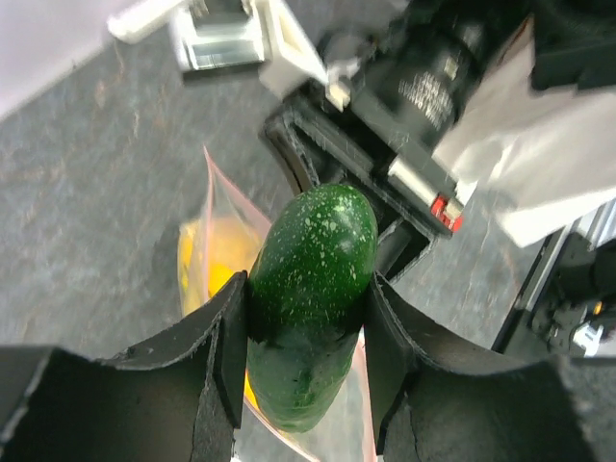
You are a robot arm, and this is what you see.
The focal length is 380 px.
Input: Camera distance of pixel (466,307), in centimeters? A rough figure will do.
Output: 54
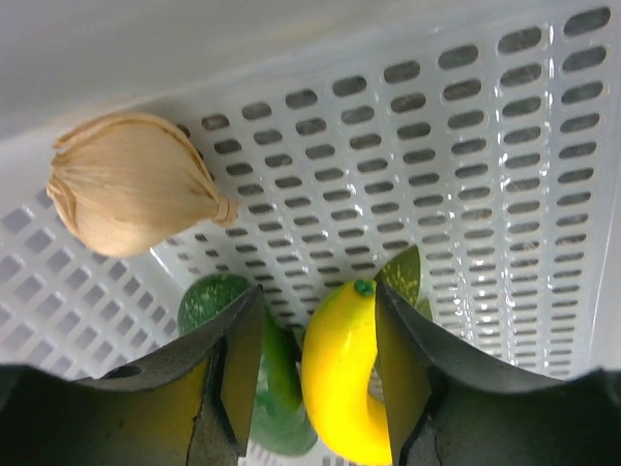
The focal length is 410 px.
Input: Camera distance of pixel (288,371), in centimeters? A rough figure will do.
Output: 20
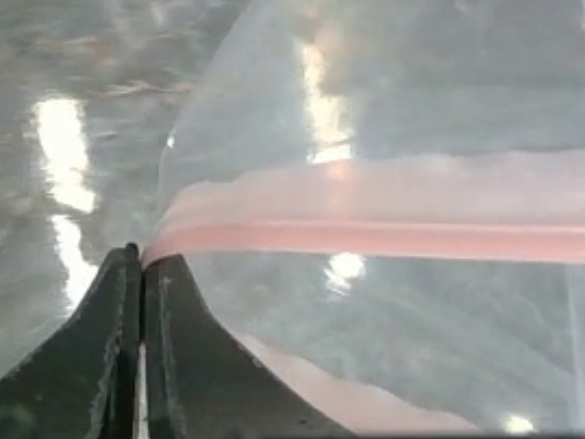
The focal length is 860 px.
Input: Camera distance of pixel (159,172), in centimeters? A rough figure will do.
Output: 27
